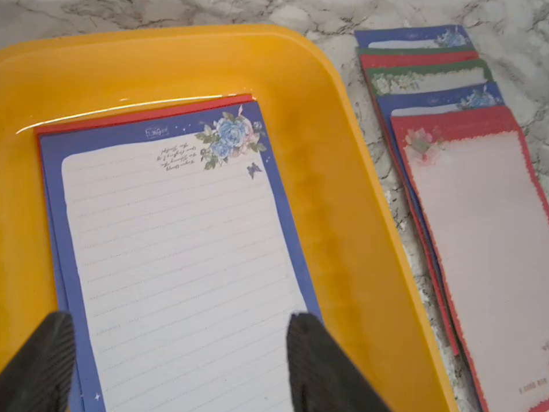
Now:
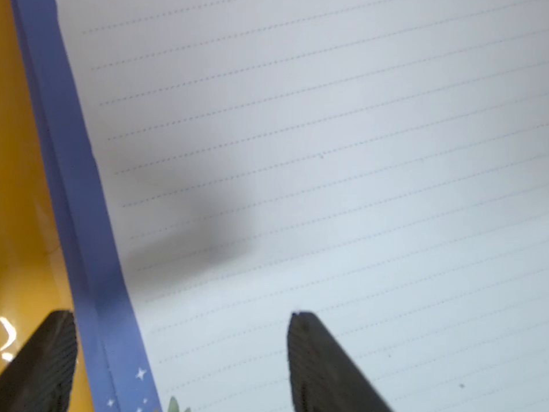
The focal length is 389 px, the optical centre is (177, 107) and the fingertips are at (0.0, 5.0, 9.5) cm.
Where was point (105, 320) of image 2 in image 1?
[80, 364]
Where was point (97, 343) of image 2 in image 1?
[76, 378]
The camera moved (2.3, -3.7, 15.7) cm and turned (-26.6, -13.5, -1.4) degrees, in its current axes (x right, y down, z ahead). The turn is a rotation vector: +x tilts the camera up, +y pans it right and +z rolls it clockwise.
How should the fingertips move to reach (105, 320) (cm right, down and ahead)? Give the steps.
In image 1: (80, 364)
Lens distortion: small
Corrected for the turn = (80, 364) rotated by (26.6, 13.5, 1.4) degrees = (180, 149)
Disparity in y = 149 - 320 = -171 px
Pixels from centre = 149 - 107 = 42 px
Depth = (focal length * move down - pixels from centre * move ahead) / disparity = (389 * (-3.7) - 42 * 15.7) / (-171) = (-1439.3 - 659.4) / (-171) = -2098.7 / (-171) = 12.3 cm
Right of the camera: about -2.3 cm
Down from the camera: about 6.3 cm
From the fingertips = (right, down, depth) - fingertips = (-2.3, 6.3, 12.3) - (0.0, 5.0, 9.5) = (-2.3, 1.3, 2.8) cm
Would closing now pinch that exact spot? no
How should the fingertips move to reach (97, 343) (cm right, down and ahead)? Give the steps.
In image 1: (76, 378)
Lens distortion: small
Corrected for the turn = (76, 378) rotated by (26.6, 13.5, 1.4) degrees = (177, 158)
Disparity in y = 158 - 343 = -185 px
Pixels from centre = 158 - 107 = 51 px
Depth = (focal length * move down - pixels from centre * move ahead) / disparity = (389 * (-3.7) - 51 * 15.7) / (-185) = (-1439.3 - 800.7) / (-185) = -2240 / (-185) = 12.1 cm
Right of the camera: about -2.5 cm
Down from the camera: about 6.9 cm
From the fingertips = (right, down, depth) - fingertips = (-2.5, 6.9, 12.1) - (0.0, 5.0, 9.5) = (-2.5, 1.9, 2.6) cm
Would closing now pinch that exact spot? no
